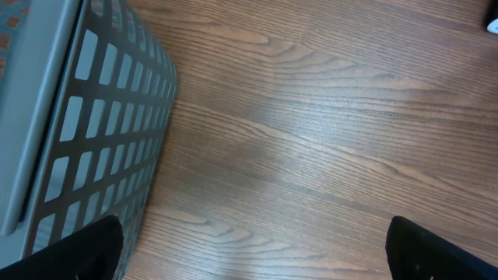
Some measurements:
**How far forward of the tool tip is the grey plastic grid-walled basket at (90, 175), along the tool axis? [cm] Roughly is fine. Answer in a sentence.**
In the pointing direction, the distance still to close between the jaws and the grey plastic grid-walled basket is 8 centimetres.

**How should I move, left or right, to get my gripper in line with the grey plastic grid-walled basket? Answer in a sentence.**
To reach the grey plastic grid-walled basket, the hand has to go left.

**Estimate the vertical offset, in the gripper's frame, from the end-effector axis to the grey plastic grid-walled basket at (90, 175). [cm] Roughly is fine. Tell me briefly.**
The gripper should go 3 centimetres down.

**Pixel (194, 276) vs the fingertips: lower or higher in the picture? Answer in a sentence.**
In the picture, pixel (194, 276) appears lower than the fingertips.

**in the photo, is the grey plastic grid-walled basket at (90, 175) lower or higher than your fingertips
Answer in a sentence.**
The grey plastic grid-walled basket at (90, 175) is higher in the photo.

